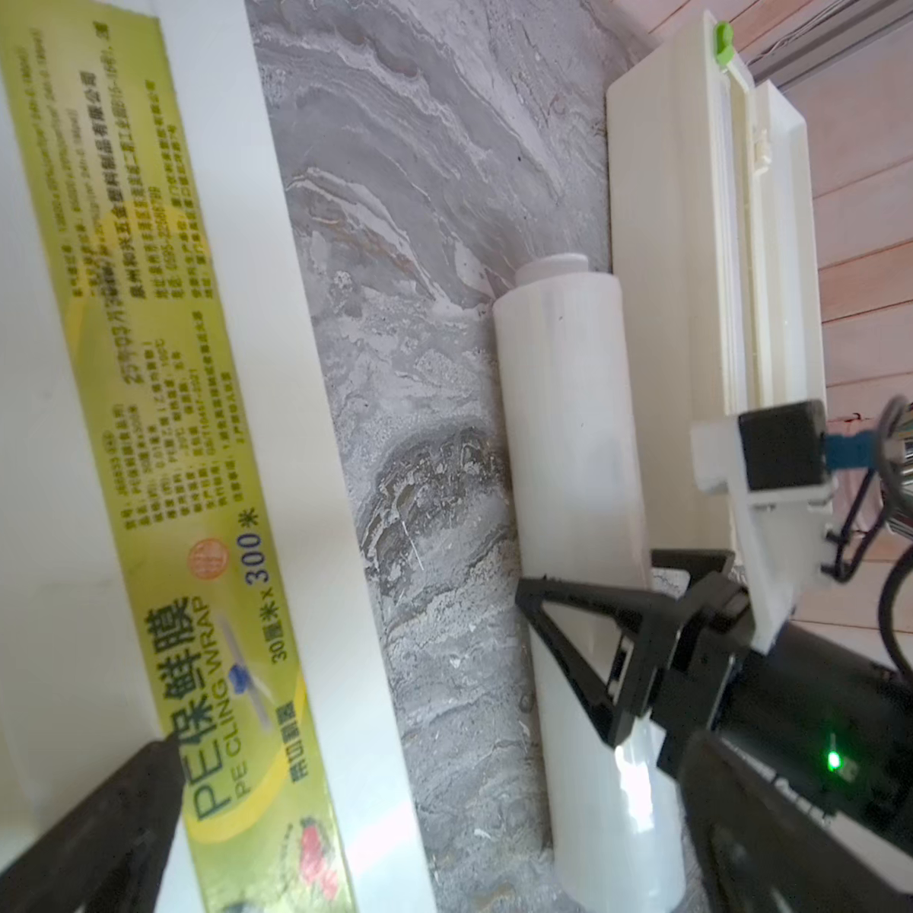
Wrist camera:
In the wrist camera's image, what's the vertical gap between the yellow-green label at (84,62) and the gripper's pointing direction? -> up: 11cm
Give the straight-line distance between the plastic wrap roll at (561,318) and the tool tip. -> 21cm
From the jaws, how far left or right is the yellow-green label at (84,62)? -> left: 7cm
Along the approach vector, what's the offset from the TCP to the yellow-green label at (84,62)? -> 6cm
